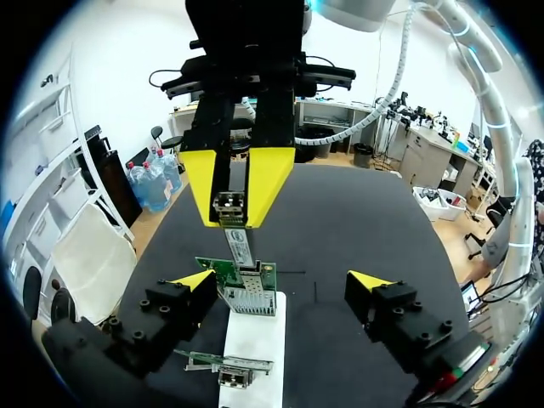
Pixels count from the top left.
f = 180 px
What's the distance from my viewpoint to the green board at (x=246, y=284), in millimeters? Roughly 142 millimeters.
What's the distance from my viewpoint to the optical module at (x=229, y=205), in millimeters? Roughly 78 millimeters.
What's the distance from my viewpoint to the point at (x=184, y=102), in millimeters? Roughly 2244 millimeters.
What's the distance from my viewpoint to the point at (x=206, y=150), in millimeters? Roughly 82 millimeters.
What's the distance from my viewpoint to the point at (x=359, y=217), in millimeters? Roughly 377 millimeters.
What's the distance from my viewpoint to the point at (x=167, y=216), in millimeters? Roughly 374 millimeters.
